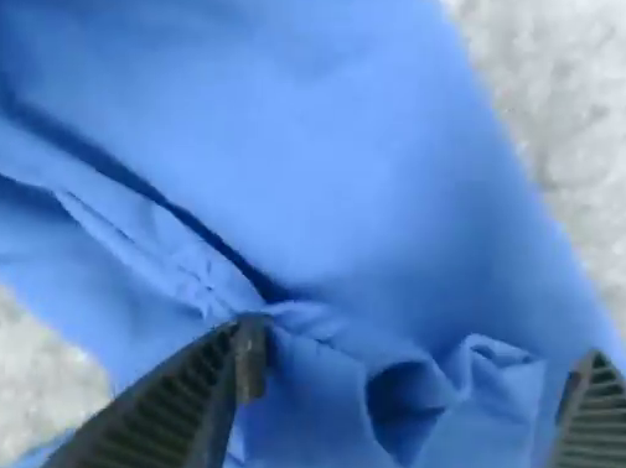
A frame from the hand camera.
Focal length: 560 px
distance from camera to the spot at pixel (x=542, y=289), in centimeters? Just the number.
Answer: 17.3
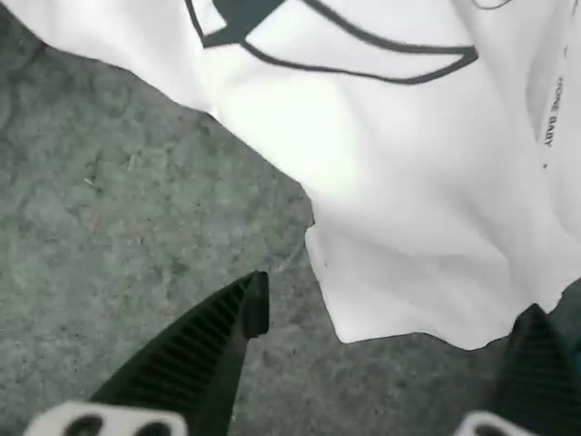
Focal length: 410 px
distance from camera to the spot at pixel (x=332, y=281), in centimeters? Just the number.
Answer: 16.6
